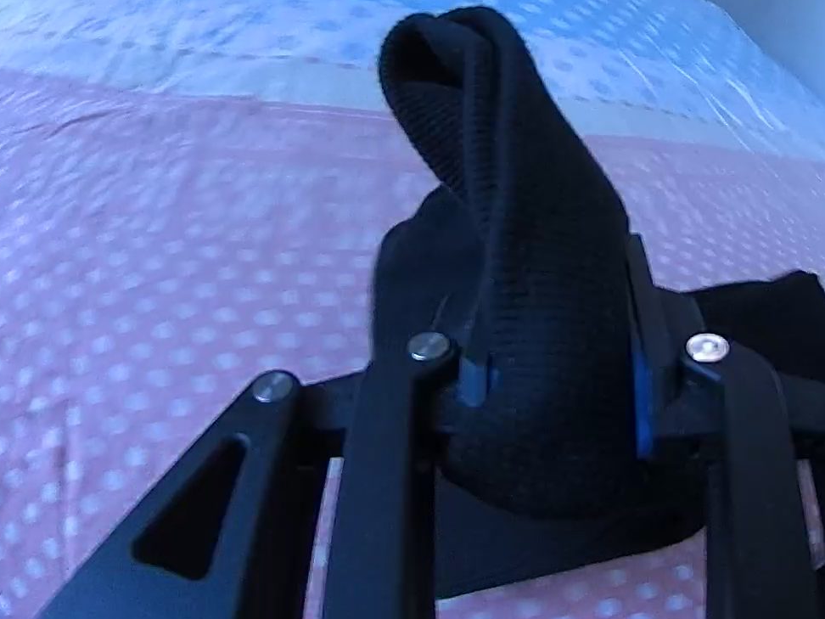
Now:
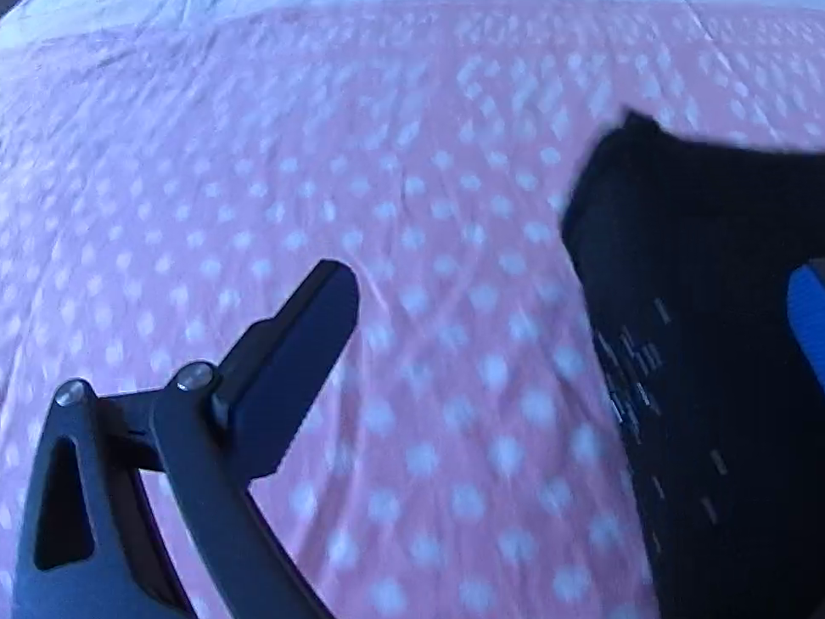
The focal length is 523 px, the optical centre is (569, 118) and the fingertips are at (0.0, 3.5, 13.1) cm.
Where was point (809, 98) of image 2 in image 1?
[643, 223]
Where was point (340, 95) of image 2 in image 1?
[311, 197]
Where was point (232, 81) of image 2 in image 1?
[214, 169]
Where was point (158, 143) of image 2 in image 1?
[161, 222]
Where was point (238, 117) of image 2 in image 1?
[230, 207]
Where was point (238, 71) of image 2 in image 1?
[216, 159]
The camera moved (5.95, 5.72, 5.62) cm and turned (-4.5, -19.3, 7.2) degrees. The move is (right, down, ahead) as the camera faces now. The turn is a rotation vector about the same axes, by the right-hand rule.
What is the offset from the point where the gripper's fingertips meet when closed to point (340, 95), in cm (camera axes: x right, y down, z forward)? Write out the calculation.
Same point in image 1: (311, 197)
Lens distortion: too large to triangulate
Depth by eye ~ 25.8 cm
Right of the camera ~ -12.1 cm
Down from the camera ~ -1.2 cm
From the fingertips = (right, down, depth) - fingertips = (-12.1, -1.2, 25.8) - (0.0, 3.5, 13.1) = (-12.1, -4.7, 12.7) cm
Between the fingers? no
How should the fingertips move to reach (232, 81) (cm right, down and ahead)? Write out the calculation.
Same point in image 1: (214, 169)
Lens distortion: too large to triangulate
Depth by eye ~ 25.8 cm
Right of the camera ~ -19.7 cm
Down from the camera ~ -2.2 cm
From the fingertips = (right, down, depth) - fingertips = (-19.7, -2.2, 25.8) - (0.0, 3.5, 13.1) = (-19.7, -5.7, 12.7) cm
Between the fingers? no
